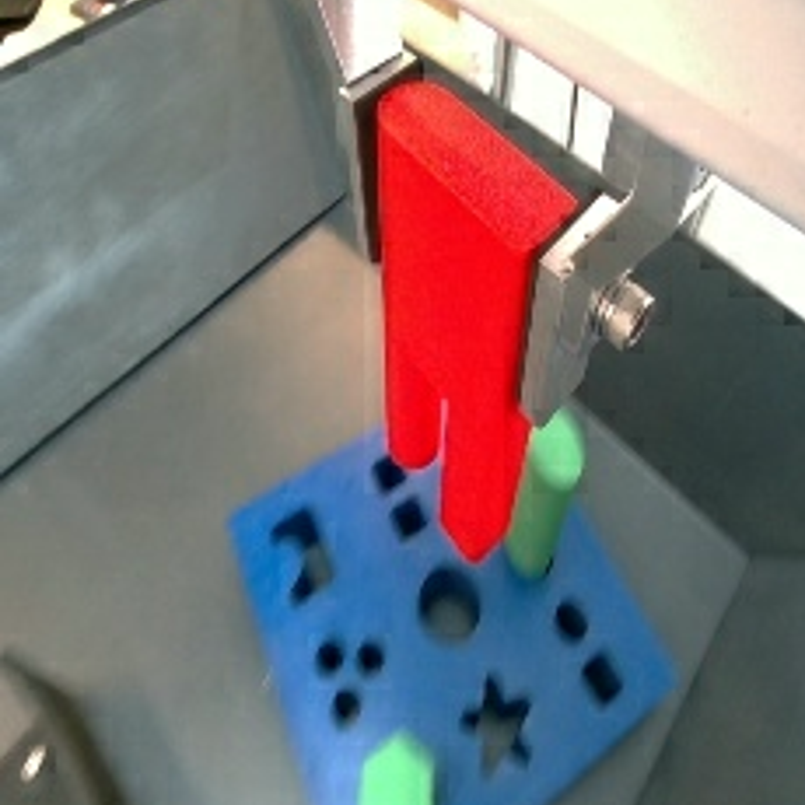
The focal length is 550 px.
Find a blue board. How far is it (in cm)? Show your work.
Position in the image: (372, 624)
Edge pixels: (287, 726), (600, 547)
Apparent size = √((600 - 287)² + (726 - 547)²) = 361 px
Actual size ≈ 22.8 cm
Depth = focal length × actual size / apparent size = 550 × 22.8 / 361 = 34.7 cm
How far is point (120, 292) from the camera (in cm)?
50.2
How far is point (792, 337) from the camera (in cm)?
35.2
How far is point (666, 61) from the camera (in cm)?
6.8
